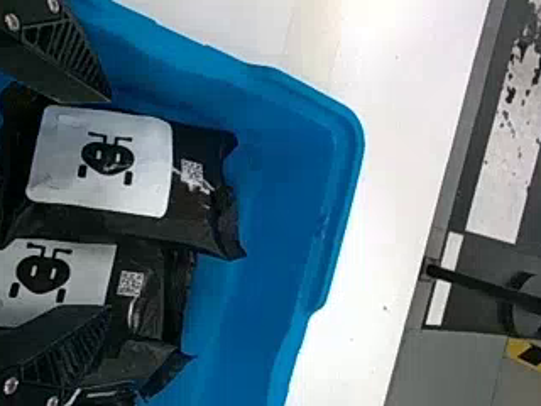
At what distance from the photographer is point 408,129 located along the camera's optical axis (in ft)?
1.126

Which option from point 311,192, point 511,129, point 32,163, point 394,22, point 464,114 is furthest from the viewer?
point 511,129

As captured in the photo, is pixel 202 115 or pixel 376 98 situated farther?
pixel 376 98

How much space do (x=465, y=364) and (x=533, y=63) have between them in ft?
4.717

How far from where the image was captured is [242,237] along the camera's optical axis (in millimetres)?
266

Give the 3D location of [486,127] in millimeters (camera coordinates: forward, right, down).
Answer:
(1650, 931, -327)

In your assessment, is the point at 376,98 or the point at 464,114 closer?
the point at 376,98

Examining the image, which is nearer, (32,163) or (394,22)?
(32,163)

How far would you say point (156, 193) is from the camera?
188 millimetres

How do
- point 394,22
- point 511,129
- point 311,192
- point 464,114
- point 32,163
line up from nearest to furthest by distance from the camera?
point 32,163 < point 311,192 < point 394,22 < point 464,114 < point 511,129

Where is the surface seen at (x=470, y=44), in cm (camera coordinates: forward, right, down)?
(37.0, 19.5, -15.5)

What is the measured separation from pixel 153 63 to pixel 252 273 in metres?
0.149

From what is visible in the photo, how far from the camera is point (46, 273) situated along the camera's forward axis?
176 millimetres

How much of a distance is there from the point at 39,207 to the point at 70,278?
3.9cm

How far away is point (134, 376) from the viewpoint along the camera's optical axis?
19.0 cm

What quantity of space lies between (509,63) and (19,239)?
2.013m

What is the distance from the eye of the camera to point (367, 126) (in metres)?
0.319

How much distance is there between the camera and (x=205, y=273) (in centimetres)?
25.9

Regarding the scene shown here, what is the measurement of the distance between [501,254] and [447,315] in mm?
431

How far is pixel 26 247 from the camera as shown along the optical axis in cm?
17.3

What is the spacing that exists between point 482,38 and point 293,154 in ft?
5.626

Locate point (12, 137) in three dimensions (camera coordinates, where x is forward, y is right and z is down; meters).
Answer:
(0.168, -0.125, -0.032)

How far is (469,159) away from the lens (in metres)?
1.621
